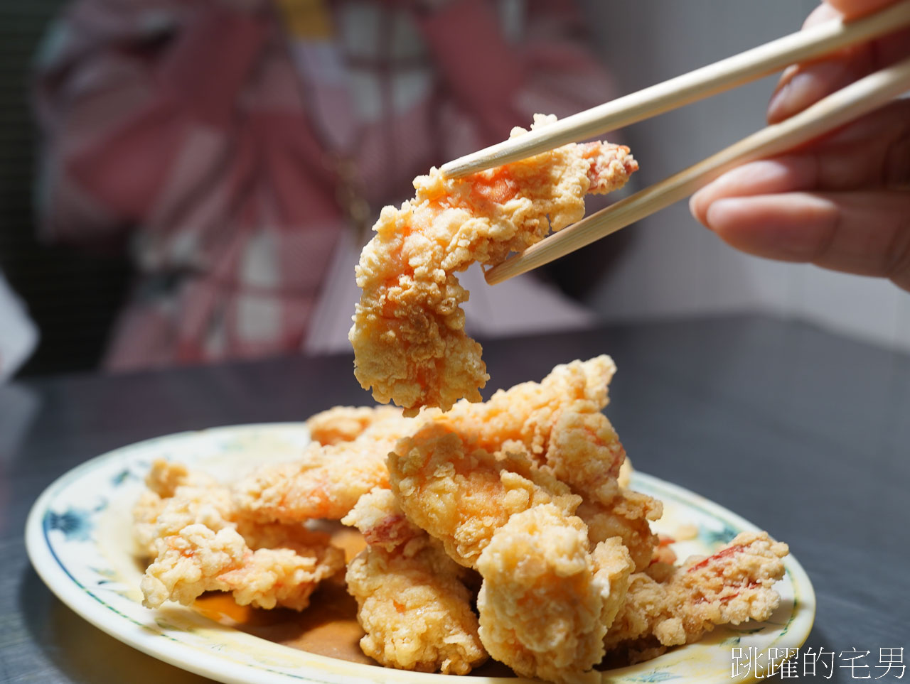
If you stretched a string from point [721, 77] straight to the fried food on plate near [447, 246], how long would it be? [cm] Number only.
7.0

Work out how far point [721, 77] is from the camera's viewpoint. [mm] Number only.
272

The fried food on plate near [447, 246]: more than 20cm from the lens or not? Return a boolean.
true

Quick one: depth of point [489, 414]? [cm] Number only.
31.8

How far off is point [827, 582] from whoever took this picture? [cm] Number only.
35.8

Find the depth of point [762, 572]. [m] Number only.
0.289

